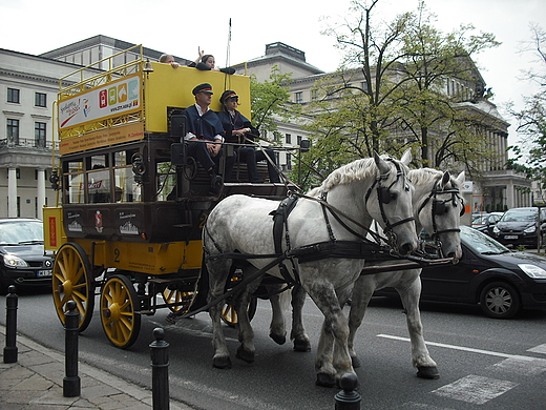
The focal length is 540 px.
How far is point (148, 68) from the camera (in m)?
7.199
